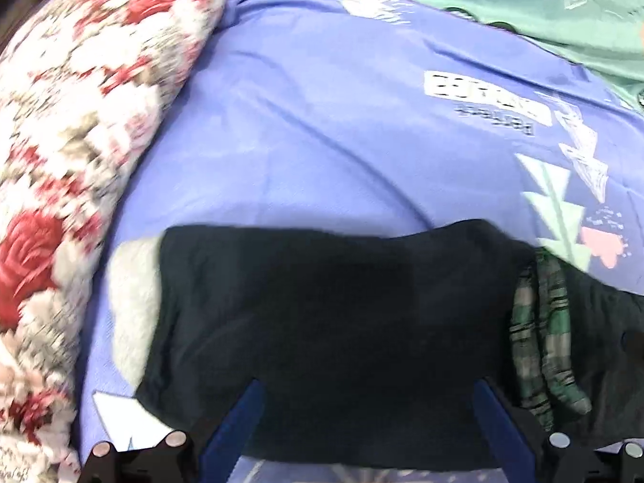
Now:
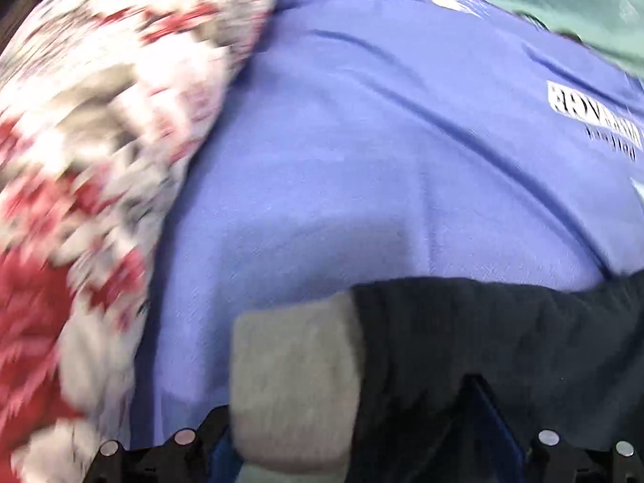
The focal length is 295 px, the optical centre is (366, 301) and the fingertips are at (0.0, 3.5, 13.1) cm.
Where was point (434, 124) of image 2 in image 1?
[292, 121]
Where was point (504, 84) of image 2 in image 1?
[381, 78]
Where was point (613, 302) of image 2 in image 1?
[402, 244]
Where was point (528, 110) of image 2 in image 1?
[392, 98]
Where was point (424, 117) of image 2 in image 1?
[286, 117]
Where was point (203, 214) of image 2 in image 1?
[139, 194]
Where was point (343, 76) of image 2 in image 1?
[240, 91]
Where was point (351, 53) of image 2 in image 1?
[253, 69]
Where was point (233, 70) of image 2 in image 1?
[165, 96]
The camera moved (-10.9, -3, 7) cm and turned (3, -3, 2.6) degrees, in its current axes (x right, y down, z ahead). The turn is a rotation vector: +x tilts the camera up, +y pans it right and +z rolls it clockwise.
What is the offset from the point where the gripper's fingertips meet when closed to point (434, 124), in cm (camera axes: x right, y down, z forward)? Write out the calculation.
Same point in image 1: (292, 121)
Lens distortion: too large to triangulate
Depth ≈ 17.0 cm
Right of the camera ≈ 4.7 cm
Down from the camera ≈ -12.0 cm
Offset = (right, down, depth) - fingertips = (4.7, -12.0, 17.0) - (0.0, 3.5, 13.1) = (4.7, -15.5, 3.9) cm
Between the fingers? no
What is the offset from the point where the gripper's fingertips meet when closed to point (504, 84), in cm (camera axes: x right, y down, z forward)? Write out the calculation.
Same point in image 1: (381, 78)
Lens distortion: too large to triangulate
Depth ≈ 18.6 cm
Right of the camera ≈ 12.3 cm
Down from the camera ≈ -19.2 cm
Offset = (right, down, depth) - fingertips = (12.3, -19.2, 18.6) - (0.0, 3.5, 13.1) = (12.3, -22.7, 5.5) cm
Between the fingers? no
